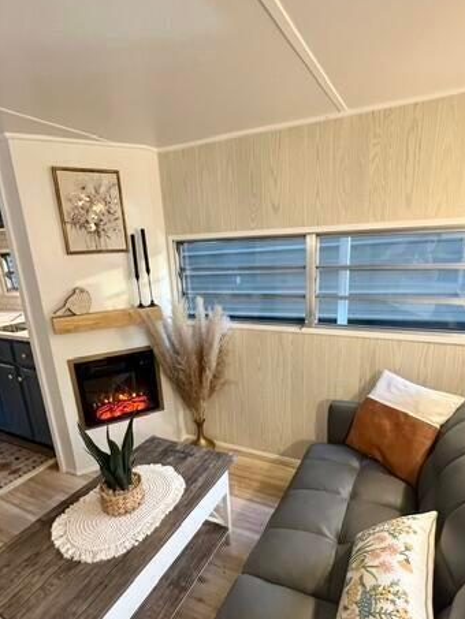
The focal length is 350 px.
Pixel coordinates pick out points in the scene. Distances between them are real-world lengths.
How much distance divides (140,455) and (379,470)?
1.26 metres

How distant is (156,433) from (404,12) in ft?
9.08

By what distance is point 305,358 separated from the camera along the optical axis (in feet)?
7.78

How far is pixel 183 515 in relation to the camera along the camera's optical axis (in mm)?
1375

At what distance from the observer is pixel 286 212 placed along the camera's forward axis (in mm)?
2323

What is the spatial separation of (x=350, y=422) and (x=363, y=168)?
1431 mm

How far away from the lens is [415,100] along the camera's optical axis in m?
1.92

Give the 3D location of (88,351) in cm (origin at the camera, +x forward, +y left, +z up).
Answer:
(254, 103, -32)

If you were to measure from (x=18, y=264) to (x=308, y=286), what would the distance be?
6.21ft

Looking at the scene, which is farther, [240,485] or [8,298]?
[8,298]

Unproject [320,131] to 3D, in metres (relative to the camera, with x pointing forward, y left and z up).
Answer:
(2.16, -0.50, 0.98)

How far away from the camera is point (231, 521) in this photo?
1.95 meters

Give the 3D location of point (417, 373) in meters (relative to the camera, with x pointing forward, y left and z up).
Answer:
(2.05, -1.10, -0.39)

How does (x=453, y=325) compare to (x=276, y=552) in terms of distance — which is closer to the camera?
(x=276, y=552)

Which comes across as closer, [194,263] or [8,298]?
[194,263]

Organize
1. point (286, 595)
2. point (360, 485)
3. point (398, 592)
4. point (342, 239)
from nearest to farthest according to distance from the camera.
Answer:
point (398, 592) < point (286, 595) < point (360, 485) < point (342, 239)

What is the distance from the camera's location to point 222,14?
1.19 m

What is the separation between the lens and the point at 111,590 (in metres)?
1.05

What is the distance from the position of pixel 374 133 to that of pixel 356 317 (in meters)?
1.03

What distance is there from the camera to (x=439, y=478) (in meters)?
1.29

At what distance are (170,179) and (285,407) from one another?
1.84 meters

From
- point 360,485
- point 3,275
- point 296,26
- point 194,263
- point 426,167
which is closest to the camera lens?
point 296,26

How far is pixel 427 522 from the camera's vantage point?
3.45 ft
